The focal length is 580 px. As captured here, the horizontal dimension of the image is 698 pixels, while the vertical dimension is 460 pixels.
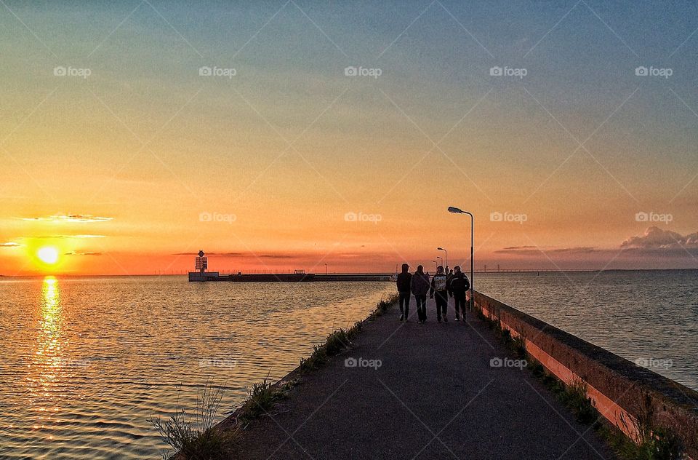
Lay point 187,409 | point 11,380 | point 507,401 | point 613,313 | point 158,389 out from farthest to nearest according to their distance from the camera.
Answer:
point 613,313 → point 11,380 → point 158,389 → point 187,409 → point 507,401

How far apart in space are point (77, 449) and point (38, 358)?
15.2 m

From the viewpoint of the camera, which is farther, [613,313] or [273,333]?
[613,313]

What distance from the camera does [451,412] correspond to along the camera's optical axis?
7.68 meters

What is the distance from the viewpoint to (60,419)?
10898 mm

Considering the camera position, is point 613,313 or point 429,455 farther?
point 613,313

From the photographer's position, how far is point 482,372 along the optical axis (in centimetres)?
1069

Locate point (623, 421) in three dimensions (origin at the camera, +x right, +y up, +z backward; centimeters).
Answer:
(290, -202, -615)

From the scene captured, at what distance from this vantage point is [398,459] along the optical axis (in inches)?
230

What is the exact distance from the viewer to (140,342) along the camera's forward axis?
2612 cm

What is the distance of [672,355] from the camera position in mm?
25219

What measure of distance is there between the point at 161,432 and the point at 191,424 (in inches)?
18.2

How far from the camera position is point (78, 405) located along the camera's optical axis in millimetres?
12094

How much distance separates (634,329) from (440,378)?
104ft

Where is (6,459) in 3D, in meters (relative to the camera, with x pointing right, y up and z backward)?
(-5.00, -3.35, -8.52)

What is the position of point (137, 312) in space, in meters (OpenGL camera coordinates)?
(-19.33, -7.53, -53.16)

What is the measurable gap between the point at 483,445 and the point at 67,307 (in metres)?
71.8

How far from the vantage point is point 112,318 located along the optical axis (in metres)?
45.8

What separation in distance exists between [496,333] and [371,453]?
11.3 metres

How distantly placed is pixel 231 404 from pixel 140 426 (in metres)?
1.80

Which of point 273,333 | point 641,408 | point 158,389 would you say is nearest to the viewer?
point 641,408

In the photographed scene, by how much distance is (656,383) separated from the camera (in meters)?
6.18

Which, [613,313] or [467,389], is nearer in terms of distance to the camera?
[467,389]
